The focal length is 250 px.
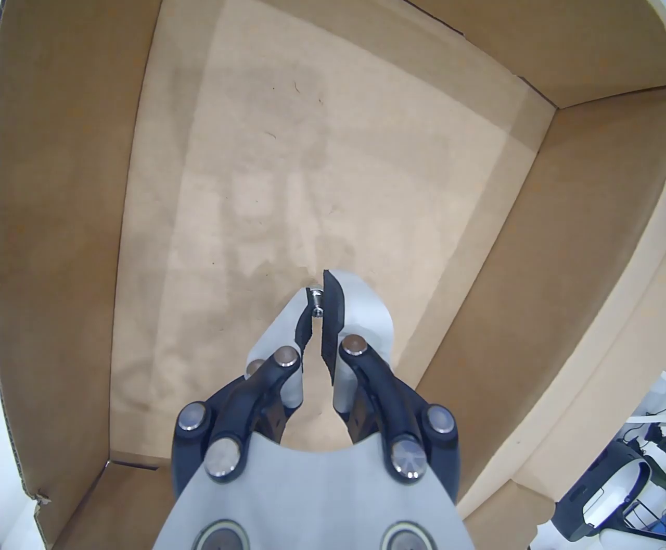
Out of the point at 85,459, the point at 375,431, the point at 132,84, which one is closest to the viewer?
the point at 375,431

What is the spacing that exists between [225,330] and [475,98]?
7.37 inches

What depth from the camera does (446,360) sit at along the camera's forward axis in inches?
6.74

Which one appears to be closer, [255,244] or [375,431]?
[375,431]

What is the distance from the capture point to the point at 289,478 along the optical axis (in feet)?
0.179

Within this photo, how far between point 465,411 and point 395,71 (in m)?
0.191

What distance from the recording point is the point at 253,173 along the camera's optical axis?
0.121 metres

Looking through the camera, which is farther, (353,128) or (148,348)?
(148,348)

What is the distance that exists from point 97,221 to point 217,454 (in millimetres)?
104

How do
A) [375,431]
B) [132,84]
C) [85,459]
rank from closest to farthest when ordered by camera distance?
[375,431], [132,84], [85,459]

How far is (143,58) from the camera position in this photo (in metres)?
0.097

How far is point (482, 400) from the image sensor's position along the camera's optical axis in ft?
0.468

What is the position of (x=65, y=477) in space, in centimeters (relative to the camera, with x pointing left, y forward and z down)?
(12.9, 11.4, 10.0)

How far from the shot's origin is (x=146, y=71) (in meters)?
0.099

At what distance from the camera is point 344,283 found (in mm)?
110

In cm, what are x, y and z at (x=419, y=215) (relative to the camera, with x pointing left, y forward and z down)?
(-5.4, 14.1, -3.3)

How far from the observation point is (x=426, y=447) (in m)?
0.063

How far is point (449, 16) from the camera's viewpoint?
104 mm

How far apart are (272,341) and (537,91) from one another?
0.639ft

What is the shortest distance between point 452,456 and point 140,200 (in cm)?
15.3

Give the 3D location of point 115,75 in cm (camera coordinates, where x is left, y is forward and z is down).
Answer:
(7.7, 8.5, -7.5)

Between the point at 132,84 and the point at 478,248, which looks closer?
the point at 132,84

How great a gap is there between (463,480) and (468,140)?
0.623 feet
